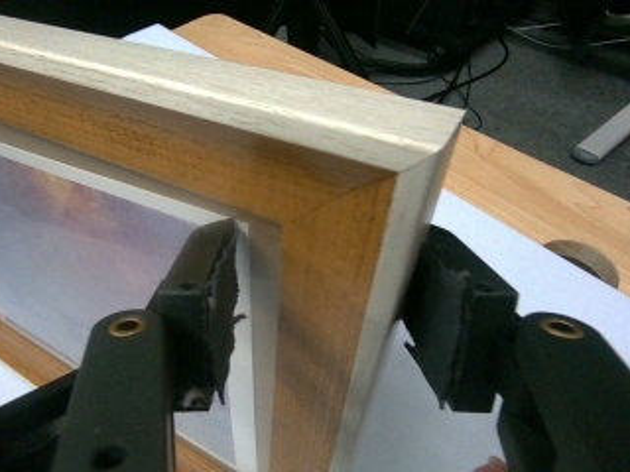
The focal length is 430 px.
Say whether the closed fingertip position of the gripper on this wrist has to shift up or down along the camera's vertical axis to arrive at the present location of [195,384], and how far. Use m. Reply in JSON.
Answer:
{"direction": "down", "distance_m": 0.019}

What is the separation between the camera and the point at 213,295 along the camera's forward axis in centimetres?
7.2

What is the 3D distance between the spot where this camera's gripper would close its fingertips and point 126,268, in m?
0.07

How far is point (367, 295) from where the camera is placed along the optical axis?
0.08 metres

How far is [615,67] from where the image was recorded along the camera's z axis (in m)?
1.54

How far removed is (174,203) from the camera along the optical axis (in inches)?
3.89

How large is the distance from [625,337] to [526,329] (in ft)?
0.77

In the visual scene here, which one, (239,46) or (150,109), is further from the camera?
(239,46)

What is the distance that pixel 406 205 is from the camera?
0.232 ft

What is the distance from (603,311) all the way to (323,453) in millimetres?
225

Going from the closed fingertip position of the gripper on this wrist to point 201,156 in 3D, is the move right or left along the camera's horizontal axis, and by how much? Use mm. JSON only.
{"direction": "left", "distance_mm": 21}

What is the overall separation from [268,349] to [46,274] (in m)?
0.14

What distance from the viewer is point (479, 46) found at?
5.387 ft

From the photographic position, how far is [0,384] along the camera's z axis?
0.24 meters

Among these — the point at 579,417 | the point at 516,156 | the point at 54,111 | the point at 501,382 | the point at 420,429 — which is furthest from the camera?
the point at 516,156

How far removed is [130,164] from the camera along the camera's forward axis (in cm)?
9.5

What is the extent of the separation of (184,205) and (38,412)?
5.1 cm

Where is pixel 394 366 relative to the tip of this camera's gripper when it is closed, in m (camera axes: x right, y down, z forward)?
(0.046, 0.067, 0.132)

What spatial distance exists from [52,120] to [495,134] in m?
1.40

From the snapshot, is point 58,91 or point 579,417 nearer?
point 579,417

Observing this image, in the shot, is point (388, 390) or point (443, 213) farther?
point (443, 213)

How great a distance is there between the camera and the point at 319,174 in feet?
0.24

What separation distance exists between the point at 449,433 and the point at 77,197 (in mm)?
204

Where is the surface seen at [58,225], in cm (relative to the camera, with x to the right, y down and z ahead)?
(-9.9, -0.4, 15.6)

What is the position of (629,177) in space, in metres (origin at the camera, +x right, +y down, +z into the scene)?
(0.829, -0.155, 1.214)

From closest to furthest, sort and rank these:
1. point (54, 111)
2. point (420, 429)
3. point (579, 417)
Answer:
point (579, 417) → point (54, 111) → point (420, 429)

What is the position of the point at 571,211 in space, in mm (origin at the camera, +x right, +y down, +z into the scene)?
(193, -19, 342)
